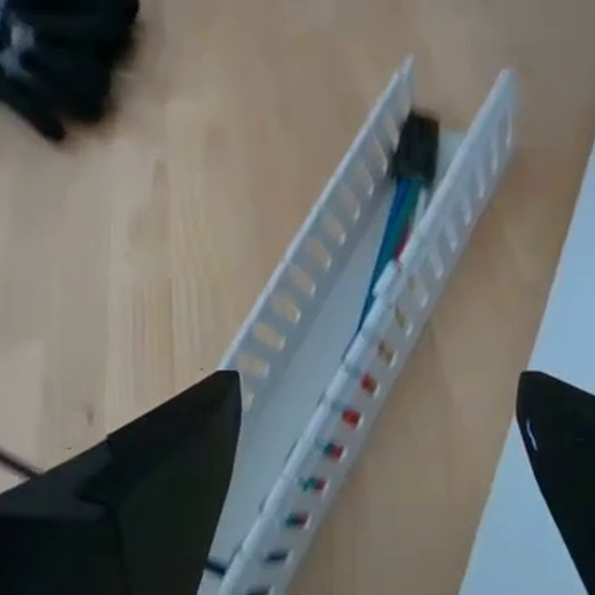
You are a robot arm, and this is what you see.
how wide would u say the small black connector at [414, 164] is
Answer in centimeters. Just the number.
2.0

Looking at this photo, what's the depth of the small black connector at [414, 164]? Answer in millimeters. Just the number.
265

